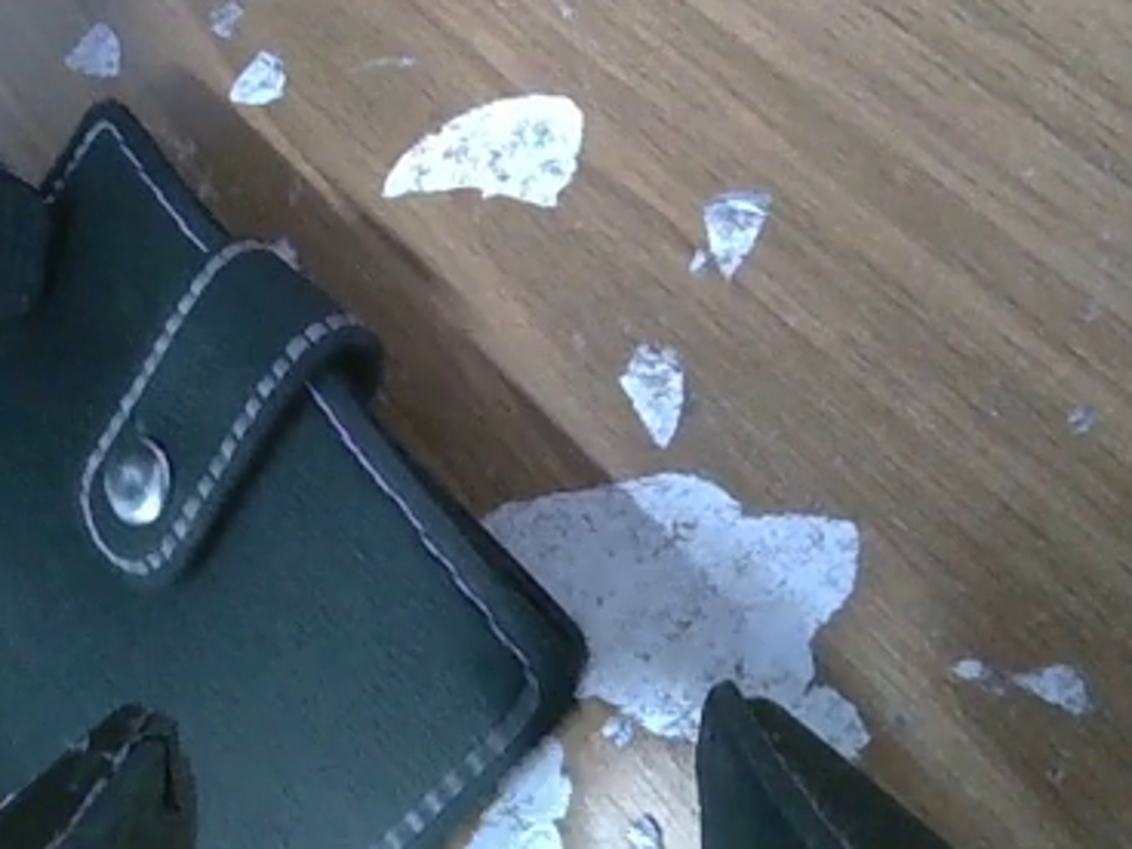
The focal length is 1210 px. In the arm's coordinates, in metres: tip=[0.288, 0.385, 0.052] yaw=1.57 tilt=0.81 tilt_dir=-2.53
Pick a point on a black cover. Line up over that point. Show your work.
Black cover: pixel (352, 656)
Spot straight below the gripper: (633, 717)
Error right in the picture ≈ -0.023 m
Error up in the picture ≈ 0.007 m
Picture right, in the arm's axes = (cos(yaw), sin(yaw)) = (cos(1.57), sin(1.57)) = (0.001, 1.000)
Picture up, in the arm's axes = (-sin(yaw), cos(yaw)) = (-1.000, 0.001)
Move = error right * picture right + error up * picture up = -0.023 * (0.001, 1.000) + 0.007 * (-1.000, 0.001) = (-0.007, -0.023) m
Target = tip + move = (0.288, 0.385) + (-0.007, -0.023) = (0.281, 0.362) m
Length of the move = sqrt((-0.007)^2 + (-0.023)^2) = 0.024 m
Lined up before the move (within 0.02 m)? 0.024 >= 0.02, so no
